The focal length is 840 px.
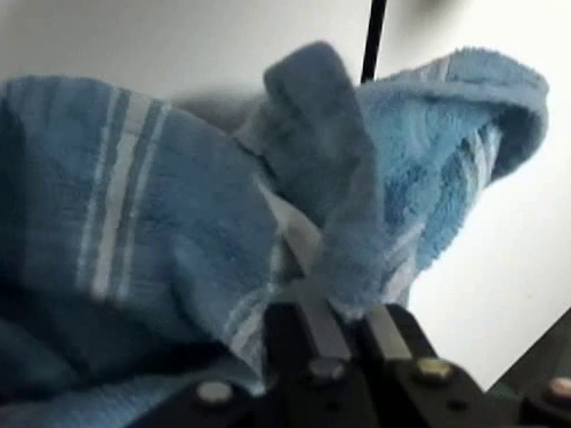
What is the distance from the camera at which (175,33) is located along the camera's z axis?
10.35 inches

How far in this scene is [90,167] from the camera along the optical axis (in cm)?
20.0

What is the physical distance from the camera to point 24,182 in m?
0.200

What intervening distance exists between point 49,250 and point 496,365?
0.661 metres

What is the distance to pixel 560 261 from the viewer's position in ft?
2.546

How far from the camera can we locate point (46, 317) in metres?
0.209

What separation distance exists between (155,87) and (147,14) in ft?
0.085

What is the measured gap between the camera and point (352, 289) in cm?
16.1

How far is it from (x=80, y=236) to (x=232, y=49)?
111 millimetres

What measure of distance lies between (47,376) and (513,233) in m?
0.477

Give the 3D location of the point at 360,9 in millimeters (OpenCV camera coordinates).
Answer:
(28, -79, 330)

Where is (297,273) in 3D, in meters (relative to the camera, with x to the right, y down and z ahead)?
(0.002, 0.013, 0.179)

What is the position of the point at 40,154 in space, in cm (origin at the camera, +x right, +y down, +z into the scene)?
(-6.0, -1.5, 19.9)

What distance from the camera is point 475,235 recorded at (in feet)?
1.866

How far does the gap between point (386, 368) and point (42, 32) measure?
145 mm

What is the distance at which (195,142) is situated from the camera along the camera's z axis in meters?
0.198

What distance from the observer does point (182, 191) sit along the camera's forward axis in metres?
0.197

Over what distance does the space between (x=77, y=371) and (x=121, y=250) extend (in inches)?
1.43
